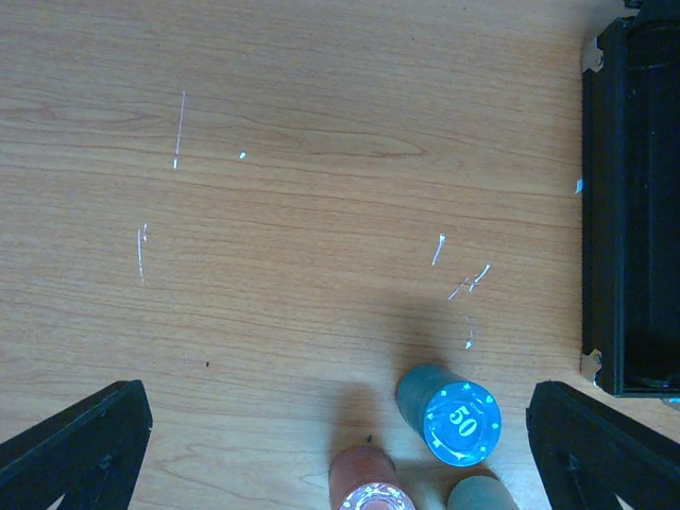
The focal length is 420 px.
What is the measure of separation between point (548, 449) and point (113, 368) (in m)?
0.237

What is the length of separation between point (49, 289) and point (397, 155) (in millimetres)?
221

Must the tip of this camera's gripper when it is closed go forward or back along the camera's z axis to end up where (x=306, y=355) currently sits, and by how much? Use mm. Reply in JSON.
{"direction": "forward", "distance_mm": 151}

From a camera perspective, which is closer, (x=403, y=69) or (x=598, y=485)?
(x=598, y=485)

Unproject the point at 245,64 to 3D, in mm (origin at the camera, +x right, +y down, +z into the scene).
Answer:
(-54, -116, 248)

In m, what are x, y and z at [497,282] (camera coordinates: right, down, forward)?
(0.097, 0.015, 0.249)

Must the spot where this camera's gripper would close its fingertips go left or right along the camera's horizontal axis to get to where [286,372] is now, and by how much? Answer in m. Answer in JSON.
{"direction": "left", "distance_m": 0.030}

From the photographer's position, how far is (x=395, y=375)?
247 mm

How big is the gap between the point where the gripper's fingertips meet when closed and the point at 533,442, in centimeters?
4.6

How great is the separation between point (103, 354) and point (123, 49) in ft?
0.597

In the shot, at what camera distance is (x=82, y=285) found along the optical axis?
0.799 feet

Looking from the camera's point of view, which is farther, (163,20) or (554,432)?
(163,20)

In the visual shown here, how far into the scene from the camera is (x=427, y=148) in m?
0.249

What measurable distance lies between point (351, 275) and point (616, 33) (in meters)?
0.194

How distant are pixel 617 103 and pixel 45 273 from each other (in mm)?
337

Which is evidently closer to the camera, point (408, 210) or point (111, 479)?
point (111, 479)

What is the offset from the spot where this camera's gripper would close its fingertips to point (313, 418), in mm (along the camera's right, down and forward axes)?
(-14, 61, 151)

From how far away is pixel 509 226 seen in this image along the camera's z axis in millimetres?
250

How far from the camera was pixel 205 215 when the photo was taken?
0.246 metres

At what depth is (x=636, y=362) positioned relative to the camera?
0.227 m

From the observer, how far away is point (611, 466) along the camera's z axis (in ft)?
0.221

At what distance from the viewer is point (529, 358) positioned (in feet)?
0.818

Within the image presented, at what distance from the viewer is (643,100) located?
24.6 cm

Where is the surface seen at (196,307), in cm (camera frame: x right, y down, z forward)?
(-8.3, 3.0, 24.5)

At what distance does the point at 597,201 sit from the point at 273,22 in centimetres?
21.7
